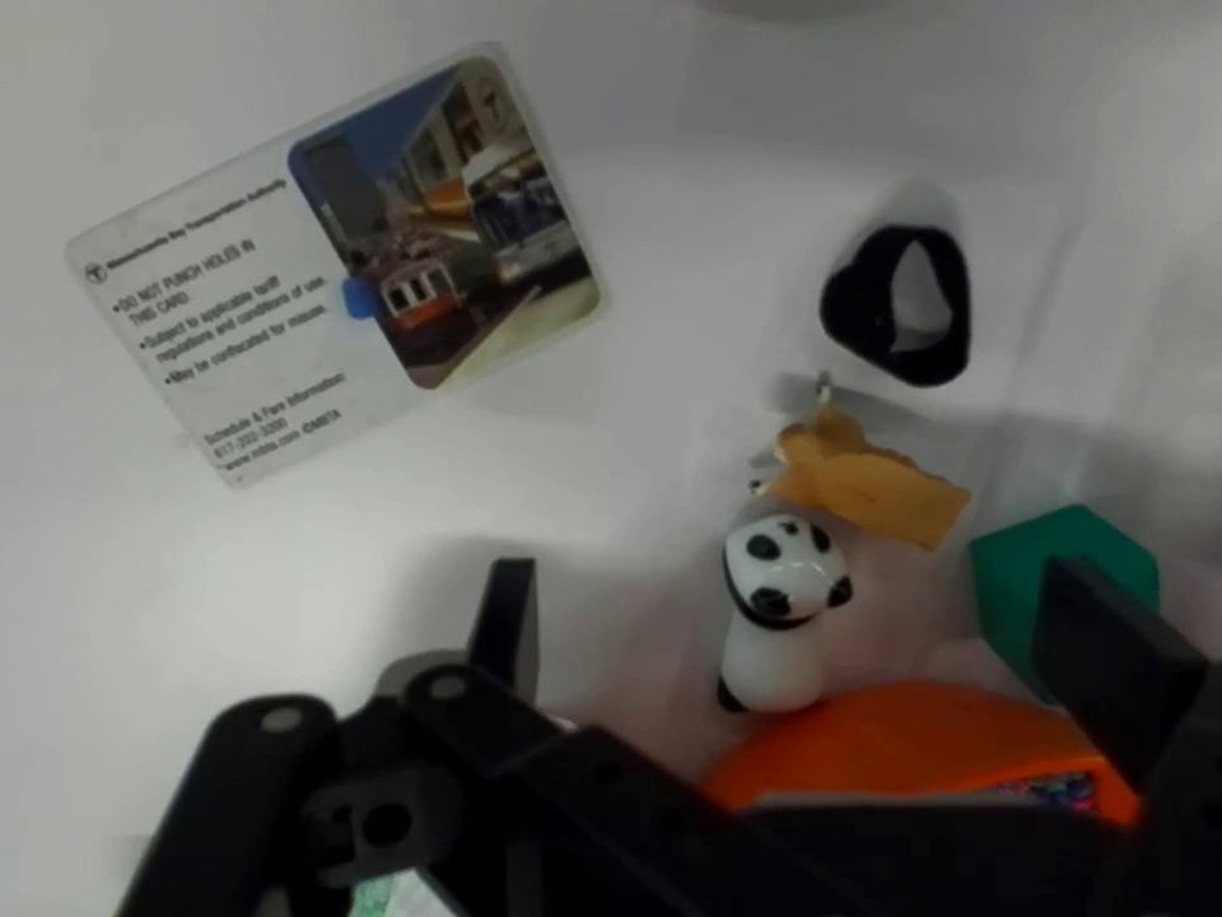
[request] The green block located at (1015, 576) is how far from the camera?
[reply] The green block located at (1015, 576) is at a depth of 8 inches.
[request] Would the printed card located at (241, 331) make it through a 3 inches-wide passage?
[reply] yes
[request] Depth reading at the toy panda located at (775, 670)?
[reply] The camera sees the toy panda located at (775, 670) at a depth of 8 inches.
